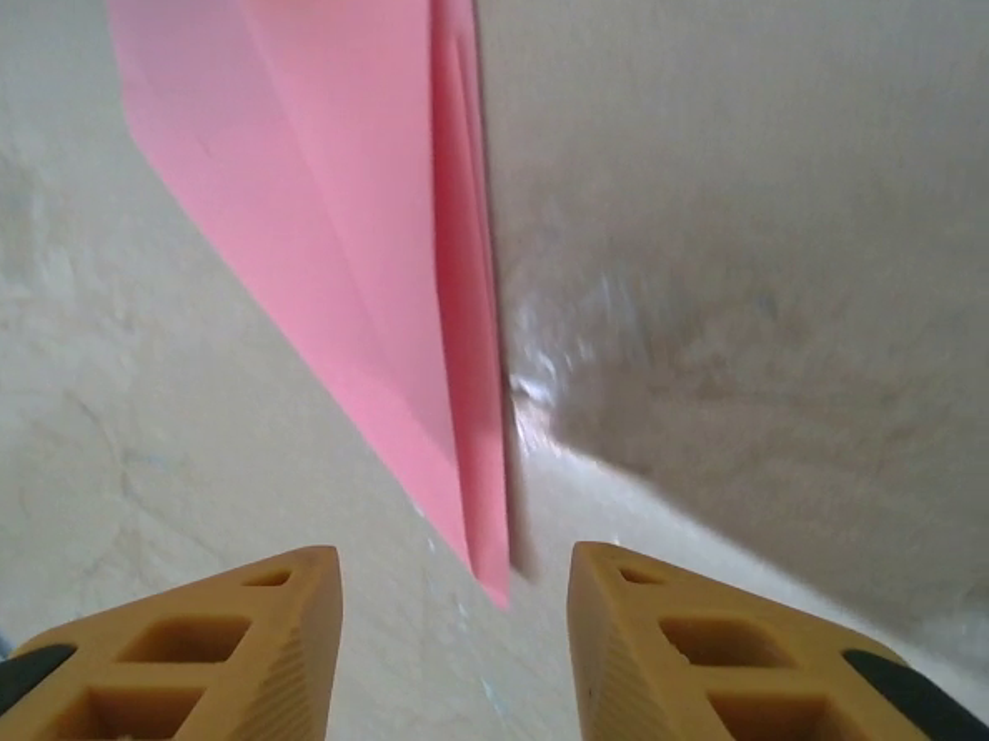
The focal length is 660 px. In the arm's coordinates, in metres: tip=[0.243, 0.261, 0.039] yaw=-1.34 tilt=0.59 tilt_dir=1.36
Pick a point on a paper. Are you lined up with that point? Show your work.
Paper: at (298, 74)
Where the gripper would land: (542, 495)
Offset right in the picture ≈ -0.052 m
Offset up in the picture ≈ 0.075 m
Picture right, in the arm's axes = (cos(yaw), sin(yaw)) = (cos(-1.34), sin(-1.34)) = (0.229, -0.973)
Picture up, in the arm's axes = (-sin(yaw), cos(yaw)) = (0.973, 0.229)
Move = offset right × picture right + offset up × picture up = -0.052 × (0.229, -0.973) + 0.075 × (0.973, 0.229) = (0.061, 0.068) m
New position = tip + move = (0.243, 0.261) + (0.061, 0.068) = (0.304, 0.329) m
Length of the move = √(0.061² + 0.068²) = 0.091 m
Lined up (within 0.02 m)? 0.091 ≥ 0.02, so no
